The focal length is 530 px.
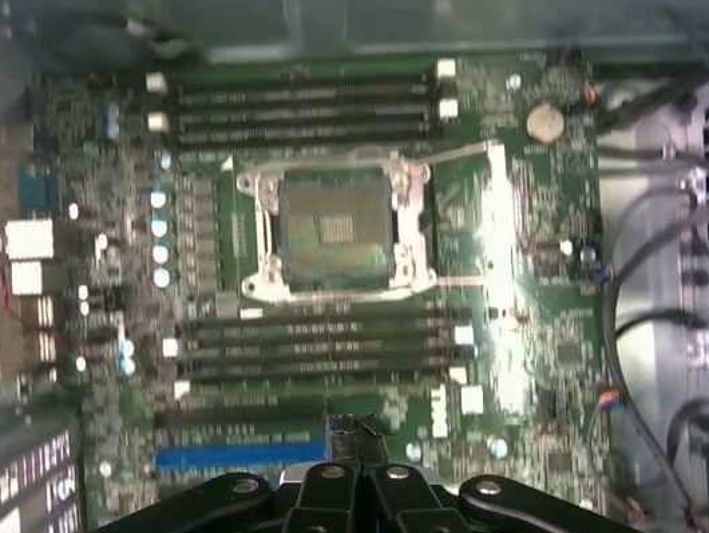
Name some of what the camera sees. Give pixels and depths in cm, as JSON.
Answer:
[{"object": "socket", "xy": [335, 226], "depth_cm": 27.8}, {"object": "motherboard", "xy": [519, 343], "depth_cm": 28.6}]

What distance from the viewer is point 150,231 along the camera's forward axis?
0.28 metres

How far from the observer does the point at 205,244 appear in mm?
271

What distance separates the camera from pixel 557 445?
0.29 meters

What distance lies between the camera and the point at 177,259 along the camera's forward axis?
275mm

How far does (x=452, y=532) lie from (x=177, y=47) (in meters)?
0.25

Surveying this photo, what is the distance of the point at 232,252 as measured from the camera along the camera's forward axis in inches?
10.90

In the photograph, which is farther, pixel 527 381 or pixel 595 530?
pixel 527 381

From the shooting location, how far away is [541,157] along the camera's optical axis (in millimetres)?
287

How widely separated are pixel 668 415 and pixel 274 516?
285 millimetres

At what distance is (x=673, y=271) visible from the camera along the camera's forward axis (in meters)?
0.31

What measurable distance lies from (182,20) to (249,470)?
0.23m

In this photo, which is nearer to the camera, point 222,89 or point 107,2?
point 107,2

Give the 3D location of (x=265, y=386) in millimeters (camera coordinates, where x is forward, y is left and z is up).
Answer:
(275, 47, -63)

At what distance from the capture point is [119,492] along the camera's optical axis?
274 millimetres

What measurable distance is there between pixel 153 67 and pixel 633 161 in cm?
27.1

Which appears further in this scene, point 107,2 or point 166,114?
point 166,114

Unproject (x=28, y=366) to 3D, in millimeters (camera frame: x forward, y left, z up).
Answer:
(253, 162, -50)
